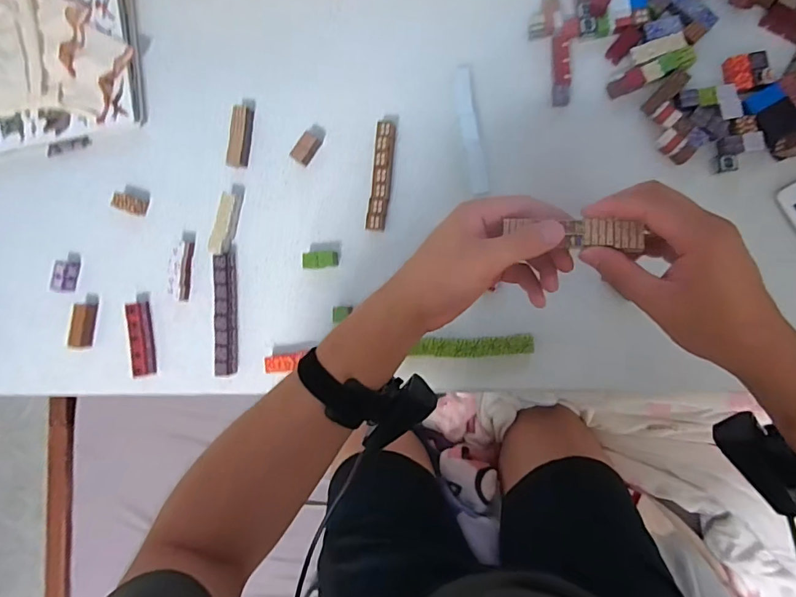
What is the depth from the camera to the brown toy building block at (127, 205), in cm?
64.8
